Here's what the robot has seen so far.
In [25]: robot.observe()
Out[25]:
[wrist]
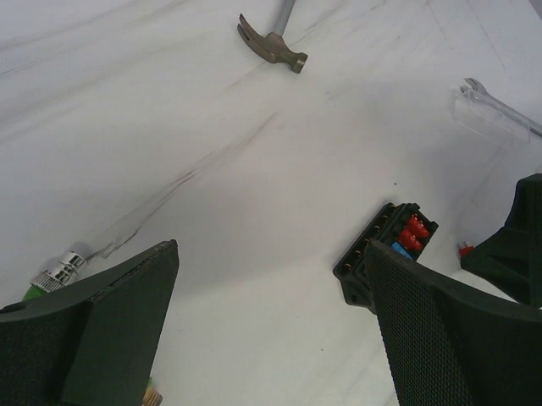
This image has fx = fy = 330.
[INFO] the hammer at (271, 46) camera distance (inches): 12.9
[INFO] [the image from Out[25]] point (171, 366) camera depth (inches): 8.6
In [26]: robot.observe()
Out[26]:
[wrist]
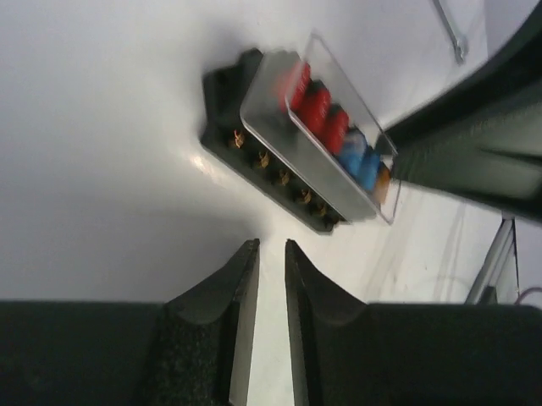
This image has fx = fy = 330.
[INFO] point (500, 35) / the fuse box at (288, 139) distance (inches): 21.5
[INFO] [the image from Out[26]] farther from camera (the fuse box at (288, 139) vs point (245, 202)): point (245, 202)
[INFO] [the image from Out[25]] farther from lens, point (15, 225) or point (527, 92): point (527, 92)
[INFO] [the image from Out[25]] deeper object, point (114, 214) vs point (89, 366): point (114, 214)
